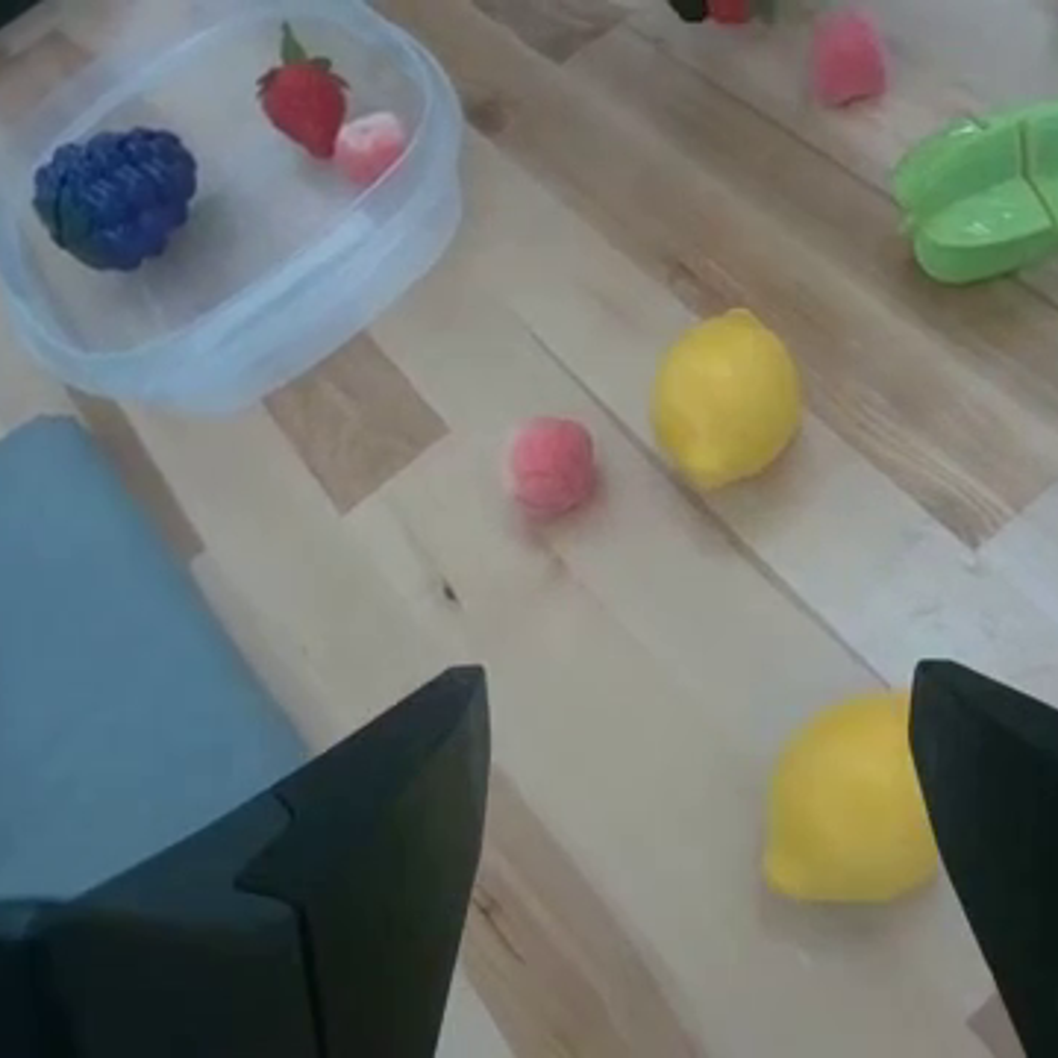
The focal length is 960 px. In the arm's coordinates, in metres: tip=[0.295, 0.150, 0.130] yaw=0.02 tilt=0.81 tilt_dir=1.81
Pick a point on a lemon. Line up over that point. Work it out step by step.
Lemon: at (850, 794)
Spot straight below the gripper: (776, 834)
Offset right in the picture ~ 0.017 m
Offset up in the picture ~ 0.008 m
Picture right, in the arm's axes = (cos(yaw), sin(yaw)) = (cos(0.02), sin(0.02)) = (1.000, 0.020)
Picture up, in the arm's axes = (-sin(yaw), cos(yaw)) = (-0.020, 1.000)
Move = offset right * picture right + offset up * picture up = 0.017 * (1.000, 0.020) + 0.008 * (-0.020, 1.000) = (0.017, 0.008) m
Goal = tip + move = (0.295, 0.150) + (0.017, 0.008) = (0.312, 0.158) m
Distance to move = sqrt(0.017**2 + 0.008**2) = 0.019 m
Lined up to begin with (within 0.02 m)? 0.019 < 0.02, so yes
